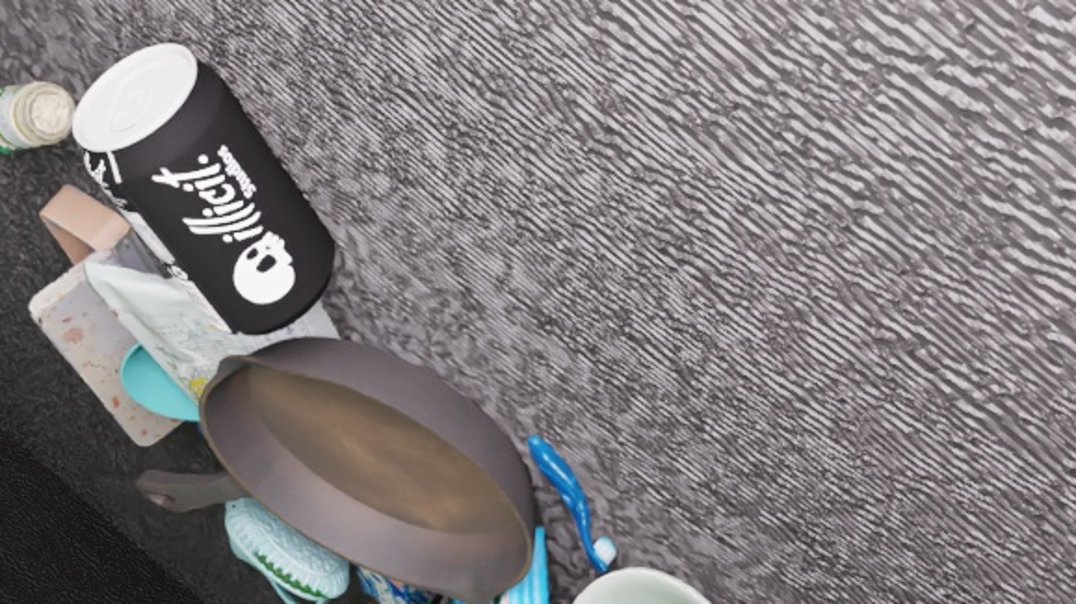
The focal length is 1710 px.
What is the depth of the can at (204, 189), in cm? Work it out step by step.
Edges: (108, 68), (310, 310)
Physical span ~ 16.2 cm
Span in the image = sqrt((310 - 108)**2 + (310 - 68)**2) = 315 px
Depth = focal length * physical span / span in the image = 1710 * 16.2 / 315 = 87.9 cm
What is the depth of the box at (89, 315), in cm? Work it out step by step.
Edges: (92, 195), (130, 437)
Physical span ~ 18.8 cm
Span in the image = sqrt((130 - 92)**2 + (437 - 195)**2) = 245 px
Depth = focal length * physical span / span in the image = 1710 * 18.8 / 245 = 131.2 cm
